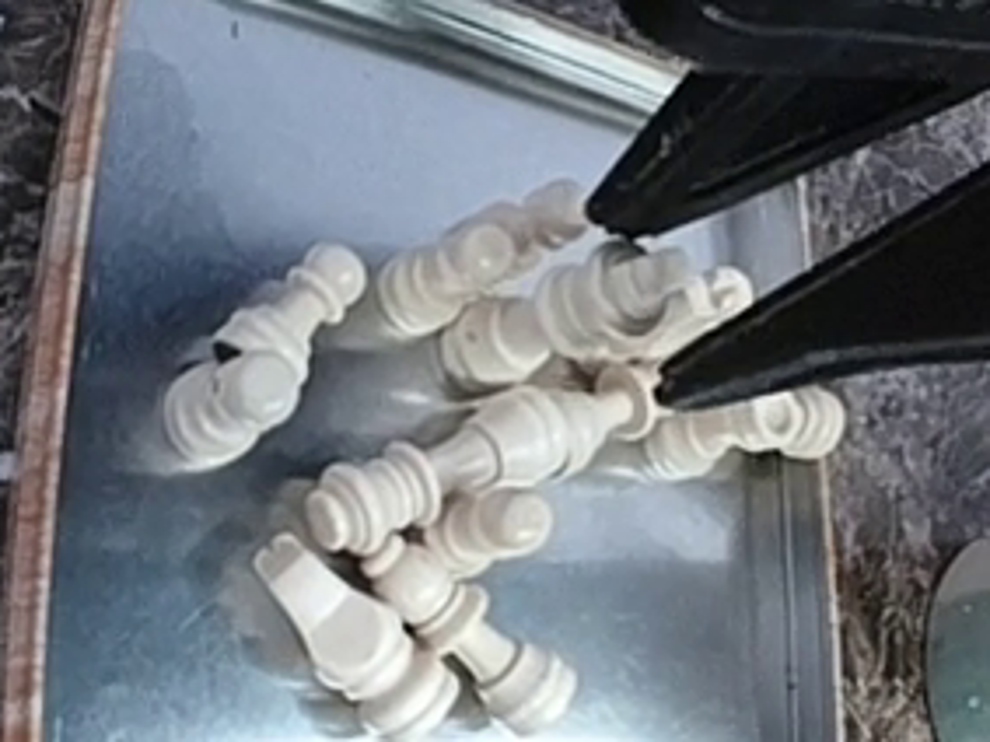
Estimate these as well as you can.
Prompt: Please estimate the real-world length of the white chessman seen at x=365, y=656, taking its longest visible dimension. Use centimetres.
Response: 3.9 cm

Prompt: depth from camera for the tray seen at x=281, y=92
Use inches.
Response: 8.7 in

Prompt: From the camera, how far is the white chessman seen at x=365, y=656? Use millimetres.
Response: 180 mm

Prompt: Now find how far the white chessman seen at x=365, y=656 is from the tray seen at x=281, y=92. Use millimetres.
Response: 103 mm

